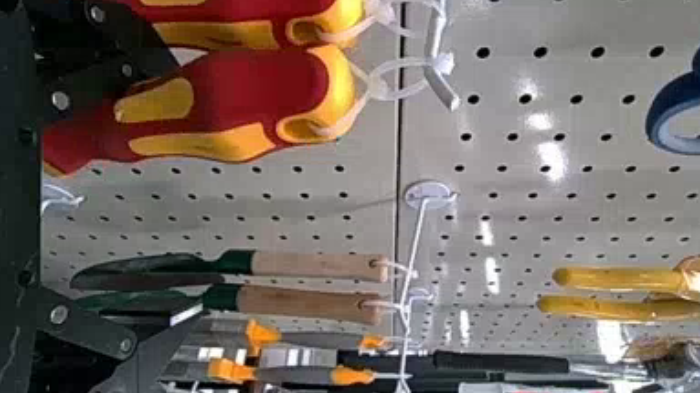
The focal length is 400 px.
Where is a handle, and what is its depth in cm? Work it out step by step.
Position in the image: (271, 264)
Edges: (252, 265), (384, 268)
Apparent size = √((384 − 252)² + (268 − 265)²) = 132 px
Physical size ≈ 8.6 cm
Depth = focal length × physical size ÷ apparent size = 400 × 8.6 ÷ 132 = 26.1 cm
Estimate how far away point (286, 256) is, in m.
0.258
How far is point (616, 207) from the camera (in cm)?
30.3
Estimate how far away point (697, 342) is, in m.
0.356
